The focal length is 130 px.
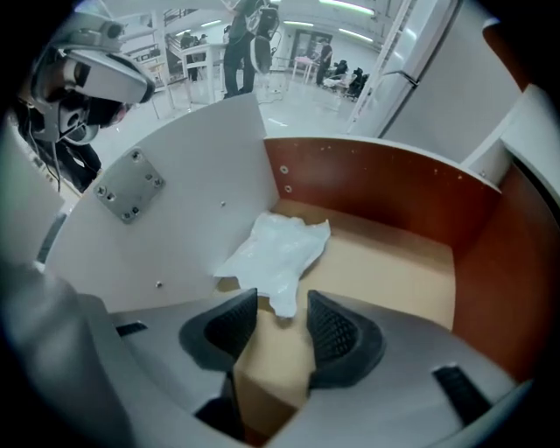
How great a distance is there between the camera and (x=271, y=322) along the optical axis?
0.369 ft

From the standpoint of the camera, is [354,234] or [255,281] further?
[354,234]

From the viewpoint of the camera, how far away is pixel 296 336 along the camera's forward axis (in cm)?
10.1

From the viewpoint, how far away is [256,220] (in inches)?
6.58

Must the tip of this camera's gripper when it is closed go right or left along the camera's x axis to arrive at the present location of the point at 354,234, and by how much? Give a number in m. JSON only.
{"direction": "right", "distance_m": 0.096}

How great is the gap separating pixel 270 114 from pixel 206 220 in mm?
1855

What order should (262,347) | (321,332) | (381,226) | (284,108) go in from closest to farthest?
(321,332), (262,347), (381,226), (284,108)

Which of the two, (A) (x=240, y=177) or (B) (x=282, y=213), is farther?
(B) (x=282, y=213)

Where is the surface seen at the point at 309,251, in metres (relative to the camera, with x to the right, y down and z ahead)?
(0.028, 0.026, 0.128)

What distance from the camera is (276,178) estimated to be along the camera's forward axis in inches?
7.35

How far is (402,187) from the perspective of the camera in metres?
0.103

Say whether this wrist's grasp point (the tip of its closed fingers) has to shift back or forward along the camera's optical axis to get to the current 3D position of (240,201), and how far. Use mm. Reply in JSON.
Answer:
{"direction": "forward", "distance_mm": 37}

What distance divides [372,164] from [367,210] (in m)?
0.061

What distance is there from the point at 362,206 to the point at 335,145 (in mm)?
82

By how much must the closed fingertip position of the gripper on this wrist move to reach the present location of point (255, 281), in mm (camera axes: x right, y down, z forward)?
(-17, 0, 12)

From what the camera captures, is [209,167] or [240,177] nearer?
[209,167]

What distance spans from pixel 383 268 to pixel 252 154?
7.64 inches

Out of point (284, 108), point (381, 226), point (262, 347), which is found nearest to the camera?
point (262, 347)

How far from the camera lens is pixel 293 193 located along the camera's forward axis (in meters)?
0.193

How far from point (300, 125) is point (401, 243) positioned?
159.8cm

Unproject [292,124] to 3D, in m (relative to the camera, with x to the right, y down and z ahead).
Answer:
(0.124, -1.120, 1.254)

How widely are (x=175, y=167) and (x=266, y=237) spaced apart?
0.107 metres

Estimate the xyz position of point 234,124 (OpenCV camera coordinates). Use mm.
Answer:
(-47, -100, 108)

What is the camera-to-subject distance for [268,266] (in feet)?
0.414

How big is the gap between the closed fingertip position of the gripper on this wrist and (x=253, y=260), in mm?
41

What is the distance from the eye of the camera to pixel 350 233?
15.1cm

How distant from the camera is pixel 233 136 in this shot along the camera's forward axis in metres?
0.112
